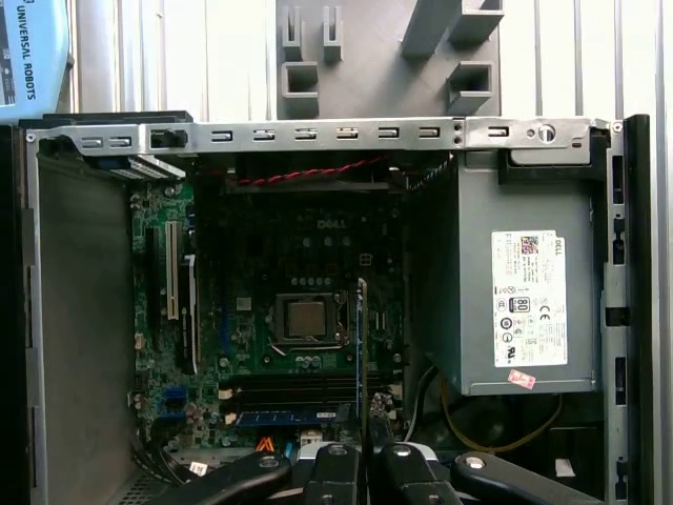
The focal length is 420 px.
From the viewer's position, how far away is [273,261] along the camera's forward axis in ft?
1.233

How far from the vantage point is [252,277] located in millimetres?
376

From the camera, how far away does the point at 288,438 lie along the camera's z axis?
361 millimetres

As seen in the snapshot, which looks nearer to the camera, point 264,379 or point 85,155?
point 85,155

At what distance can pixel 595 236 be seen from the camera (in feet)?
0.774

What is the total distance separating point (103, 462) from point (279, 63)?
0.372m

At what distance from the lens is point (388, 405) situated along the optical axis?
1.195 feet

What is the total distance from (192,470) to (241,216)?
0.213 metres

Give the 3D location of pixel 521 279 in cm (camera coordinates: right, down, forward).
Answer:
(10.7, 1.2, 23.8)

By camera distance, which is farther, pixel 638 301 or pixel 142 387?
pixel 142 387

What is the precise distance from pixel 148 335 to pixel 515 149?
1.082ft

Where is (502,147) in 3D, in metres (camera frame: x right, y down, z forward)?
(0.091, -0.060, 0.226)

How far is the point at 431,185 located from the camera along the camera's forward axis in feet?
0.981

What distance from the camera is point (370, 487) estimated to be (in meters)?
0.123

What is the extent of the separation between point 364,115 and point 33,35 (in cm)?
29.3

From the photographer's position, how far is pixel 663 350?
1.311 ft

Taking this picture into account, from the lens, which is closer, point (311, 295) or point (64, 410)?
point (64, 410)

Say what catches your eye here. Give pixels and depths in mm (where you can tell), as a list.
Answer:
- processor socket (307, 317): 372 mm
- stick (361, 337)
- motherboard (305, 263): 375 mm
